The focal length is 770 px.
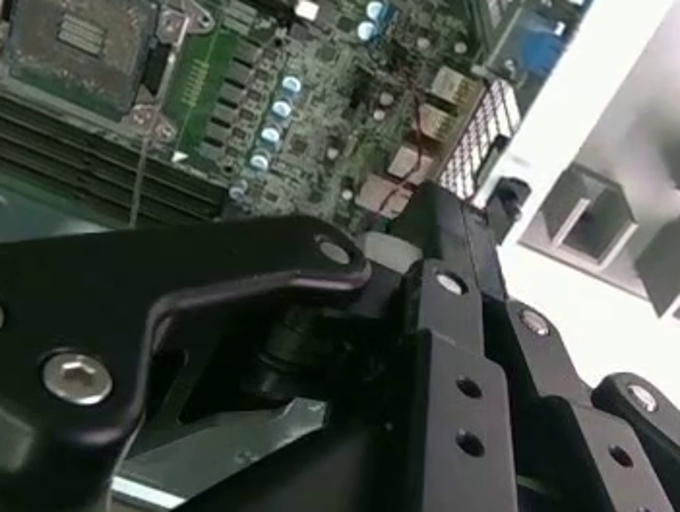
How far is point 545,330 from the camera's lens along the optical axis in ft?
0.403

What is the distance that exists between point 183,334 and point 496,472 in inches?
1.54

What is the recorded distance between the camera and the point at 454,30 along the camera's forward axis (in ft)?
1.071

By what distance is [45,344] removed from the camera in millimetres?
74

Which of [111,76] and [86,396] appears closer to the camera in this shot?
[86,396]

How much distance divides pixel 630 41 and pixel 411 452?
13.5 cm

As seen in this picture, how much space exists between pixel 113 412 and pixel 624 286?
375 millimetres

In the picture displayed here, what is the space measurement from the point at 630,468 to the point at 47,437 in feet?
0.211

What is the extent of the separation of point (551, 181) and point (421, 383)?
0.400 ft

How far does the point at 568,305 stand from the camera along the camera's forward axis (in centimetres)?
41.5

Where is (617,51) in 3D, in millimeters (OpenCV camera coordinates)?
(65, -48, 177)

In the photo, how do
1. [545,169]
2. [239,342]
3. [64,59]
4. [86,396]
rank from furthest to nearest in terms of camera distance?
[64,59] > [545,169] > [239,342] > [86,396]

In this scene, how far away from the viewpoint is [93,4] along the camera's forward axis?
33.5cm

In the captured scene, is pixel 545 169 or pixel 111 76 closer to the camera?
pixel 545 169

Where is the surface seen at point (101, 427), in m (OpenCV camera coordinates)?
(-0.021, 0.015, 0.068)

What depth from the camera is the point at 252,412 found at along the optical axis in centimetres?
10.8

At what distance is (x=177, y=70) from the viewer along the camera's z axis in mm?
348

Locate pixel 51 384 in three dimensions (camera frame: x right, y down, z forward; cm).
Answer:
(-2.6, 1.2, 7.0)

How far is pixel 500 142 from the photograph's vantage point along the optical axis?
19.9 centimetres

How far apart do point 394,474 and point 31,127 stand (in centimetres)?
33.6

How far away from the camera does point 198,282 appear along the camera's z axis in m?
0.092

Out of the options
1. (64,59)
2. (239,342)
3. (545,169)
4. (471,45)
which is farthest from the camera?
(64,59)
